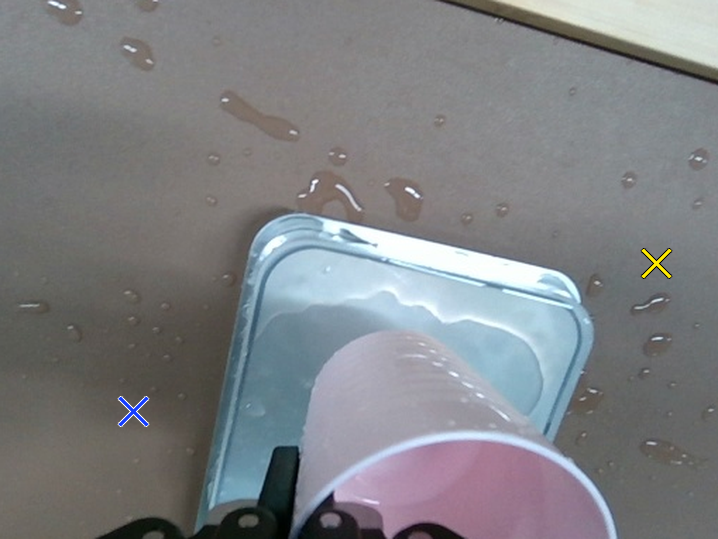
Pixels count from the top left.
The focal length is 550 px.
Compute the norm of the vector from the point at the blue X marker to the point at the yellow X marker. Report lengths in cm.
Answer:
approximately 26.0 cm
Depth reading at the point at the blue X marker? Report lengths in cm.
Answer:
approximately 25.3 cm
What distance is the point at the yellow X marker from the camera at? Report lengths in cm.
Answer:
approximately 26.7 cm
